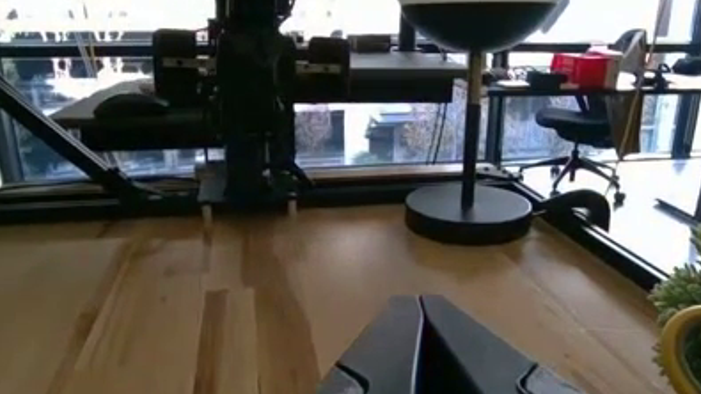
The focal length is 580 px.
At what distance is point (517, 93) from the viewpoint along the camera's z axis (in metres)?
2.581

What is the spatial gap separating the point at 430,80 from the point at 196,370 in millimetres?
782

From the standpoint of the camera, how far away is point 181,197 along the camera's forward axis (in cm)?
73.9

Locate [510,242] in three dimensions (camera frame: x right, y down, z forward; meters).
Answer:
(0.183, 0.052, 0.653)

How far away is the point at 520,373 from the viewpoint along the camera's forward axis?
2.81 inches

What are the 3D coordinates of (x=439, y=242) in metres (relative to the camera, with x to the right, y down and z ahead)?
(0.102, 0.052, 0.653)

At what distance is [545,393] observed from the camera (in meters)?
0.066

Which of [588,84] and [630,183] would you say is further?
[630,183]

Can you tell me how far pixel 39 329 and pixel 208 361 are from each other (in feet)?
0.503

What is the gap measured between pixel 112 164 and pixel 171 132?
313 millimetres

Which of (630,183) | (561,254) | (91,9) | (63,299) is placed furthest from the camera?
(630,183)

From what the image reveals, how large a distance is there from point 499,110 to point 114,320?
352.9 centimetres

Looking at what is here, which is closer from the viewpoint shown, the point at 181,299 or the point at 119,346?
the point at 119,346

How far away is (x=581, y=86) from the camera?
8.447 ft

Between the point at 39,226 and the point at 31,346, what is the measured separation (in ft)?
0.959

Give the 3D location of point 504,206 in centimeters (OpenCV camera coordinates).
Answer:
(18.6, 1.2, 68.8)

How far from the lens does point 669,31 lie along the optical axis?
3.887 m

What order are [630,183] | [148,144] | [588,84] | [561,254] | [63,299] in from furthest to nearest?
[630,183], [588,84], [148,144], [561,254], [63,299]

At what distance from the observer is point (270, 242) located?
0.651 m

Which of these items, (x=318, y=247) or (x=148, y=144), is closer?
(x=318, y=247)

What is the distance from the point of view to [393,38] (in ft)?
5.074

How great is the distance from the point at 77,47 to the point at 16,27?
321 mm

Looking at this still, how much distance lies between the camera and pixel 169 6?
3369 mm
